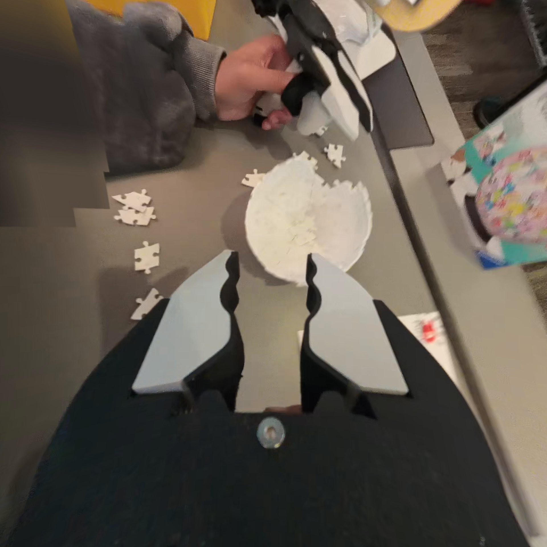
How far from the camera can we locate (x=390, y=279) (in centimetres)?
33.0

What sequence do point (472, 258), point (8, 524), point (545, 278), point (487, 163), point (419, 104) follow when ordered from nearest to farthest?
point (8, 524) < point (487, 163) < point (472, 258) < point (419, 104) < point (545, 278)

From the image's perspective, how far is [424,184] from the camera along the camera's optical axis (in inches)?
14.67

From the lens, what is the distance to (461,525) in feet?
0.13

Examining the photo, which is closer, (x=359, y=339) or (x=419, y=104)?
(x=359, y=339)

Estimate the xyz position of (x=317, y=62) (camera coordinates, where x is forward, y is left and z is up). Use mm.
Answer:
(218, -42, 201)

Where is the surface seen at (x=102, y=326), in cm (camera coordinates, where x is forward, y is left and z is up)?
(25.6, 19.1, -5.9)

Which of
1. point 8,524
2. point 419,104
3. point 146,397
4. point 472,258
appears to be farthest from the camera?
point 419,104

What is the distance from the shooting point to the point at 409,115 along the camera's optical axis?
0.39 meters

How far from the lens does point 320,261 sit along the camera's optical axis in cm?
11.7

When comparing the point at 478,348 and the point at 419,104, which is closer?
the point at 478,348

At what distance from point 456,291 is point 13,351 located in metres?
0.56

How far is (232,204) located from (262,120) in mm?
128

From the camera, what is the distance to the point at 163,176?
0.30 meters

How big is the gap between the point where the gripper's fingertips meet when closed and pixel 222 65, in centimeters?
26.0

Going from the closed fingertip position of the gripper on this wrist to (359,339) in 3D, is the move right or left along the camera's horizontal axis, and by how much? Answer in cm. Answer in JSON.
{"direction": "right", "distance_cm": 2.9}

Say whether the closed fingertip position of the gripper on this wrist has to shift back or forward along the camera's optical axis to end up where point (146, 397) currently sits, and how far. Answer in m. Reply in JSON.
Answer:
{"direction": "back", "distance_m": 0.084}

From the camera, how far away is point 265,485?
4.2 centimetres

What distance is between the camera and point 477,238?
35.7 centimetres

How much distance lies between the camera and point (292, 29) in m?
0.21

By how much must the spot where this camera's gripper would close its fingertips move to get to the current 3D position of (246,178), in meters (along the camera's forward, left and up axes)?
(0.179, 0.037, 0.123)

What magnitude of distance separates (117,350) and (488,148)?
18.37 inches

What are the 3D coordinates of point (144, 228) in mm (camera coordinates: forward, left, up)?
(285, 160, 56)

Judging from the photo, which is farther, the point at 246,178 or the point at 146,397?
the point at 246,178

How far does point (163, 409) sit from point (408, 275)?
0.36 m

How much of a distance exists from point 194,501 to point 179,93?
337 mm

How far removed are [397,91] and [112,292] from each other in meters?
0.54
